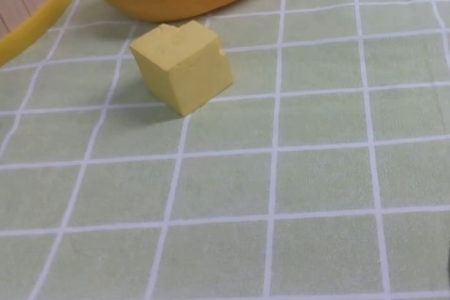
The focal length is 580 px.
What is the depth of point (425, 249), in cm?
24.8
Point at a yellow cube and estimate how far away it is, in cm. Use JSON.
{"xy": [181, 59], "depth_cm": 30.5}
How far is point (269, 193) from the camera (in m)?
0.277
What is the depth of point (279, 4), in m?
0.388
